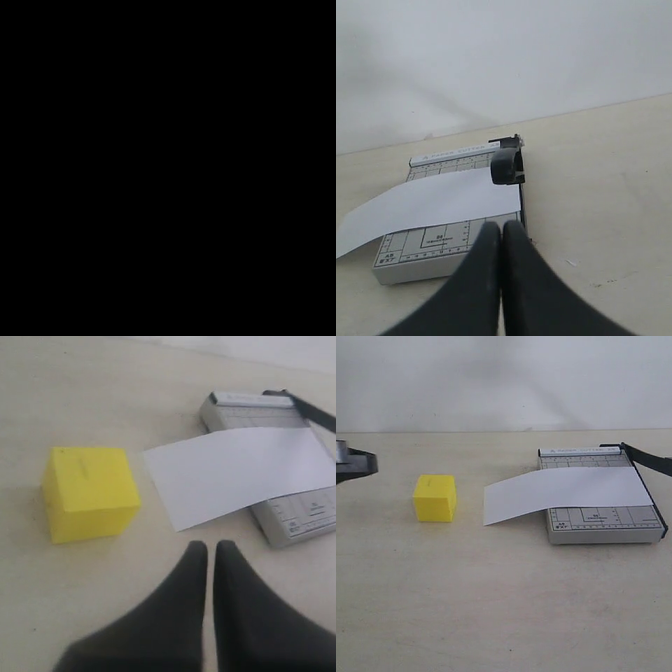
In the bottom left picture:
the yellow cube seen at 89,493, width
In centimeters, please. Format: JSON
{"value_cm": 8.2}
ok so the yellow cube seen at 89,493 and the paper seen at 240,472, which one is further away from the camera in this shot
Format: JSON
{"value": "paper"}
